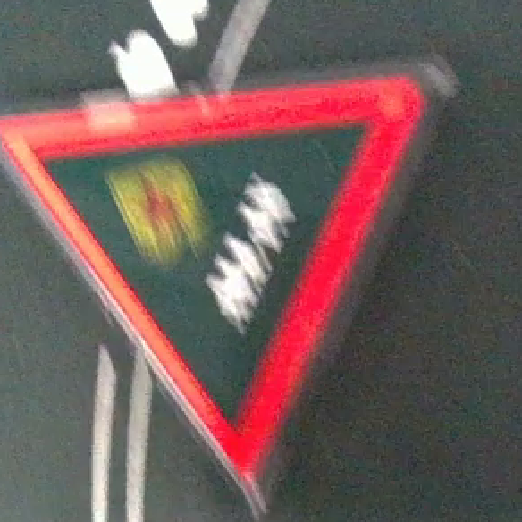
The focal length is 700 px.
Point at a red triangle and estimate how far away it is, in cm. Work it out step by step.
Pixel: (392, 101)
Edges: (117, 316), (448, 76)
Size in pixels = sqrt((448 - 117)^2 + (316 - 76)^2) = 409 px
Physical size ≈ 6.1 cm
Depth = focal length * physical size / size in pixels = 700 * 6.1 / 409 = 10.4 cm
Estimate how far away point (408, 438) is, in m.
0.110
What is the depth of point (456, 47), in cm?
10.6
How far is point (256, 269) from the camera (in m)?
0.098
